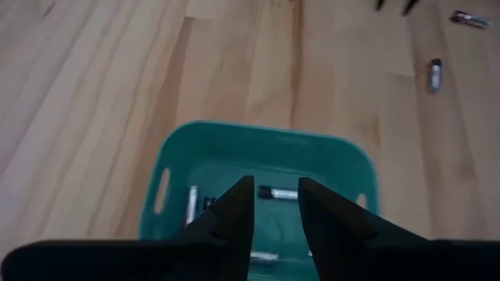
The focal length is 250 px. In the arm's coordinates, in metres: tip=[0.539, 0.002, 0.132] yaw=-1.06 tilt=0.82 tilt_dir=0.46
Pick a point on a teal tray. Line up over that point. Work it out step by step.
Teal tray: at (262, 156)
Going straight down, the gripper lands at: (258, 228)
Error right in the picture ≈ 0.003 m
Error up in the picture ≈ 0.058 m
Picture right, in the arm's axes = (cos(yaw), sin(yaw)) = (cos(-1.06), sin(-1.06)) = (0.489, -0.872)
Picture up, in the arm's axes = (-sin(yaw), cos(yaw)) = (0.872, 0.489)
Move = error right * picture right + error up * picture up = 0.003 * (0.489, -0.872) + 0.058 * (0.872, 0.489) = (0.052, 0.026) m
Target = tip + move = (0.539, 0.002) + (0.052, 0.026) = (0.591, 0.028) m
Length of the move = sqrt(0.052^2 + 0.026^2) = 0.058 m
Lined up before the move (within 0.02 m)? 0.058 >= 0.02, so no
